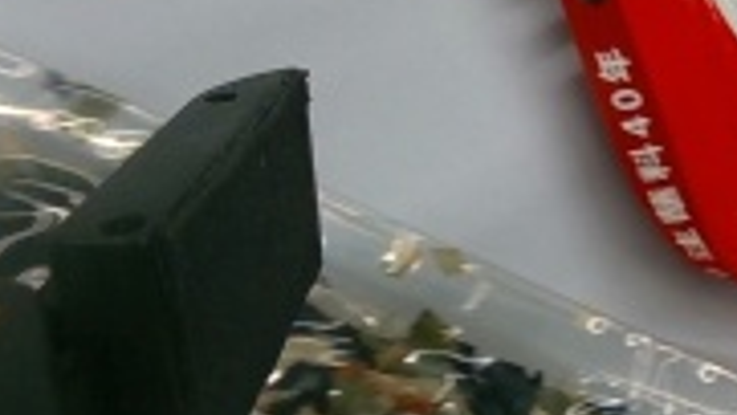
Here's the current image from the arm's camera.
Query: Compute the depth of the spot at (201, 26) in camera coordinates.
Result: The spot at (201, 26) sits about 17.6cm away.
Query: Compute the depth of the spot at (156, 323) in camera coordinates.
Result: The spot at (156, 323) sits about 7.7cm away.
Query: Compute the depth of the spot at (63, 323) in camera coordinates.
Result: The spot at (63, 323) sits about 7.8cm away.
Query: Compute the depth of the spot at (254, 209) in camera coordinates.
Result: The spot at (254, 209) sits about 9.2cm away.
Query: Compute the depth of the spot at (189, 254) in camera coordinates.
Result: The spot at (189, 254) sits about 7.9cm away.
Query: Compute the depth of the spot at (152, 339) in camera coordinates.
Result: The spot at (152, 339) sits about 7.8cm away.
